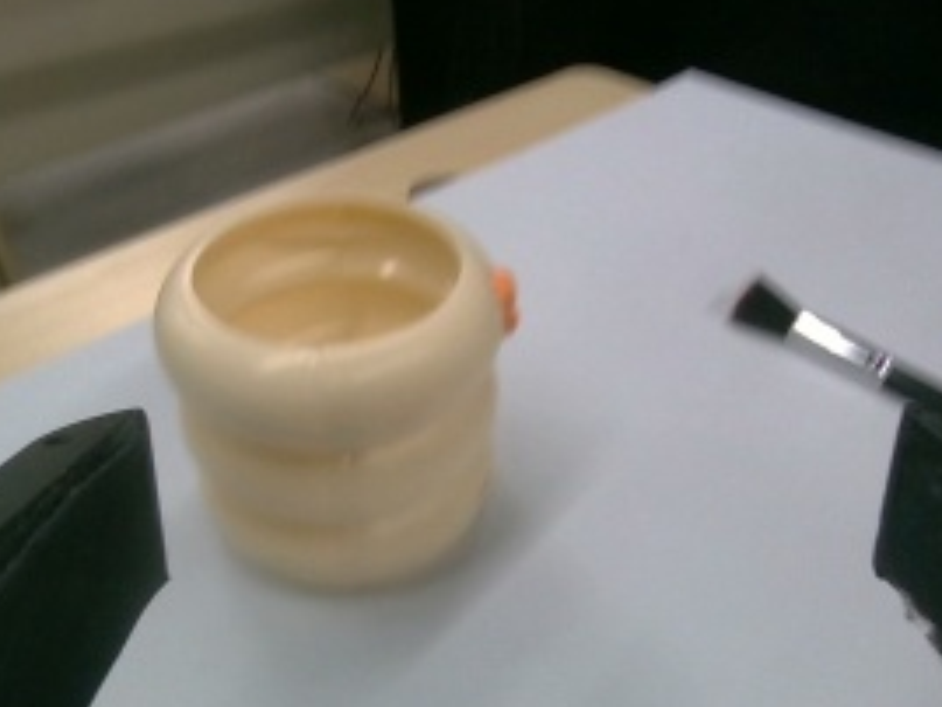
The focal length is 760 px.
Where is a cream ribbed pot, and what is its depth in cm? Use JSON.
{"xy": [323, 393], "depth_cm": 19.2}
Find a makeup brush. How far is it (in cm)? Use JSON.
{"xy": [845, 351], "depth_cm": 34.2}
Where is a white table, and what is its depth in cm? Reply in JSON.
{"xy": [681, 544], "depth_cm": 26.9}
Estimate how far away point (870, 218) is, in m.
0.435
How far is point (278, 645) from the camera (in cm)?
23.8
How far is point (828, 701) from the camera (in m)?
0.227
